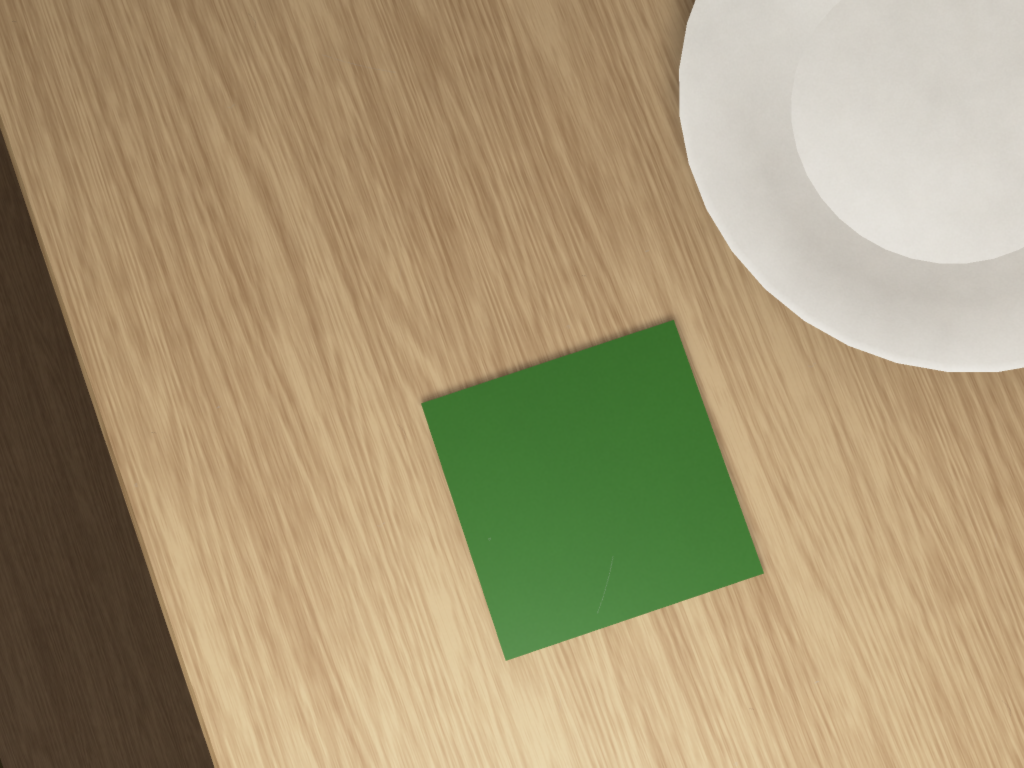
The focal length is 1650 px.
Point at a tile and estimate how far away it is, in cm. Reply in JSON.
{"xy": [591, 490], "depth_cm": 57.6}
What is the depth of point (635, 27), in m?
0.60
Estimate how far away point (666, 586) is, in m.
0.57
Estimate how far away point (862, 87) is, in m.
0.60
